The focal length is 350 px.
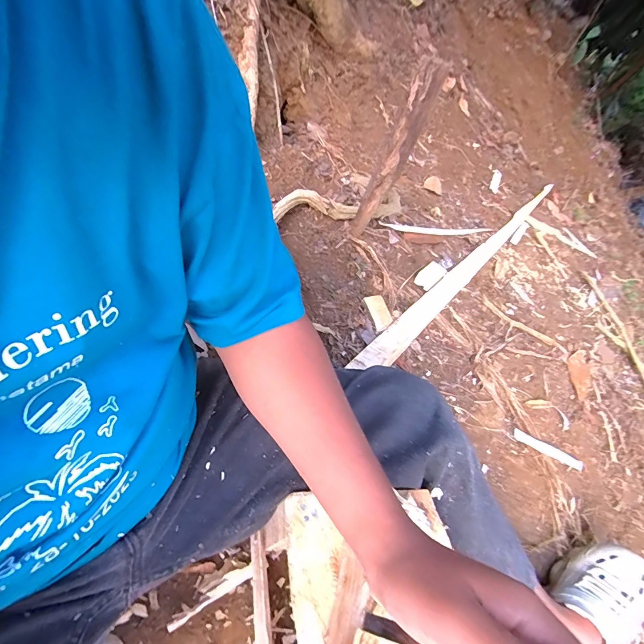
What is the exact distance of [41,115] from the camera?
145 millimetres

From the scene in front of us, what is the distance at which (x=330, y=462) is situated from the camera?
0.262 metres

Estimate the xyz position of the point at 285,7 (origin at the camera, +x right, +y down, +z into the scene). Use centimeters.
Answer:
(-10.6, -92.3, 103.1)

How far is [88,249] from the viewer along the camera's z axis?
17.9cm

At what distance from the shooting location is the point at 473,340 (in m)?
0.839

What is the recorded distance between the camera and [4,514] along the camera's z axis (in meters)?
0.178

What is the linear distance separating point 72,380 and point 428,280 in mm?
830

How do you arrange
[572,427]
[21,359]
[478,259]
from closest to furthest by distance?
1. [21,359]
2. [572,427]
3. [478,259]

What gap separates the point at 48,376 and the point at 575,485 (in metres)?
0.916

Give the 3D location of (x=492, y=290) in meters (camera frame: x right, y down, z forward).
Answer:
(0.484, -0.089, 0.996)

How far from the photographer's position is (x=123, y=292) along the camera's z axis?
213mm

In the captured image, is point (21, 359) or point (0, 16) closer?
point (0, 16)

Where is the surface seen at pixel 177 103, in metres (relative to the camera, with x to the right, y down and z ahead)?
(-0.074, -0.112, 0.180)

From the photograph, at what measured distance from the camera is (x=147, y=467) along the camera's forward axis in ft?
0.841

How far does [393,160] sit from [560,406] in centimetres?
67.4

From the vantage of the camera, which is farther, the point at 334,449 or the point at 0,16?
the point at 334,449

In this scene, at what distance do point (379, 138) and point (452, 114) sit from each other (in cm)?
59.6

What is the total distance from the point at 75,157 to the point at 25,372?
0.354ft

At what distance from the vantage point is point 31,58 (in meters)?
0.139

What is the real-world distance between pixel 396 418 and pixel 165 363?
0.268 m

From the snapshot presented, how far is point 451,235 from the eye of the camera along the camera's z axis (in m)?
1.119

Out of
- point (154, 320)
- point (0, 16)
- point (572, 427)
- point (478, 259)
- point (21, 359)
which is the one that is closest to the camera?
point (0, 16)

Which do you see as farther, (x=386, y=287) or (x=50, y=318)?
(x=386, y=287)
